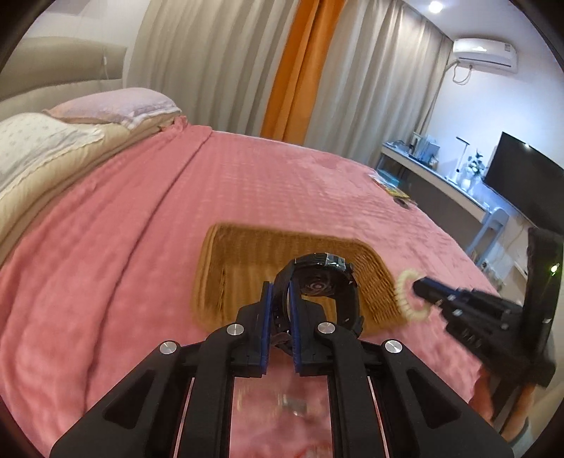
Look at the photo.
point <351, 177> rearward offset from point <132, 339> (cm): 83
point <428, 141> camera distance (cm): 174
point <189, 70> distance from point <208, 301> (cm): 198
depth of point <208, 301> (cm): 22
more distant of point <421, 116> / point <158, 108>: point <421, 116>
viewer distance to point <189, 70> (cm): 134
